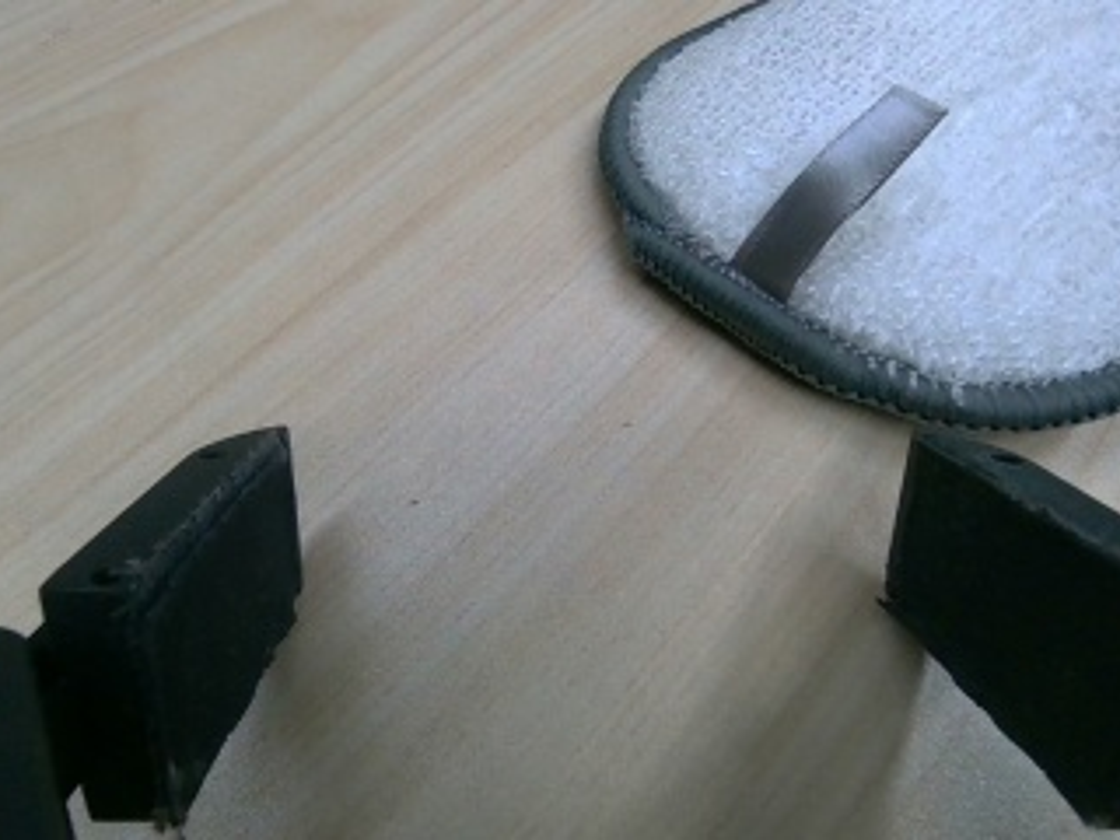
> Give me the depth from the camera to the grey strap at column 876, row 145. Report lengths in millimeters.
111
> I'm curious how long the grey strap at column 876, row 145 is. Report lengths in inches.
1.4
